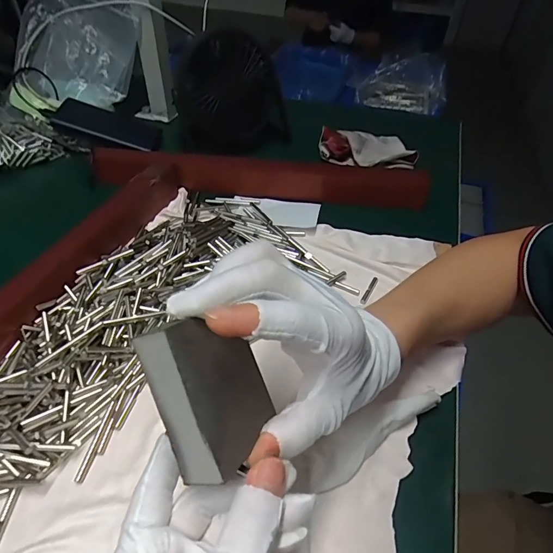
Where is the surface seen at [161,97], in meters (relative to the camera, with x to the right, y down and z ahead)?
(-0.169, -0.263, 0.584)

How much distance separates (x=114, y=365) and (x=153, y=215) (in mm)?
193

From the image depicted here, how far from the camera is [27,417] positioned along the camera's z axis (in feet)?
0.905

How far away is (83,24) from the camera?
0.542 m

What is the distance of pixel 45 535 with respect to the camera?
23.6 cm

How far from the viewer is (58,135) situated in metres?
0.523

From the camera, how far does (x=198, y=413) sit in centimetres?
16.3

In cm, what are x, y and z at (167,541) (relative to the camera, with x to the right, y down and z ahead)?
(-4.5, 11.1, 16.5)

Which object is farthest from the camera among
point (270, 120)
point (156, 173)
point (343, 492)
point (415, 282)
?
point (270, 120)

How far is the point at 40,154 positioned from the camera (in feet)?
1.687

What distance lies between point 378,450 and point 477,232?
1.340 m

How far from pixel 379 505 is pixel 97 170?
0.448m

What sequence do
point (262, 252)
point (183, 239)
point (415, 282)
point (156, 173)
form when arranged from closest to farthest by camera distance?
point (262, 252) → point (415, 282) → point (183, 239) → point (156, 173)

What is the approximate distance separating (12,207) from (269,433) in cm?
50.6

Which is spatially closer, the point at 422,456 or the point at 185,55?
the point at 422,456

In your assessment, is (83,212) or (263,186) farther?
(83,212)

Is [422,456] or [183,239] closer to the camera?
[422,456]

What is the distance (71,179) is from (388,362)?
0.501 m

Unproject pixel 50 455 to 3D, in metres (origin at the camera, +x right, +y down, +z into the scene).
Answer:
(-0.150, 0.119, 0.262)

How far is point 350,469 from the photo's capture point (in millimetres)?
260

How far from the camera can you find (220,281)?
0.179 metres

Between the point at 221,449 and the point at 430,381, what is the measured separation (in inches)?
7.95

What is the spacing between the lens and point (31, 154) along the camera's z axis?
508 mm
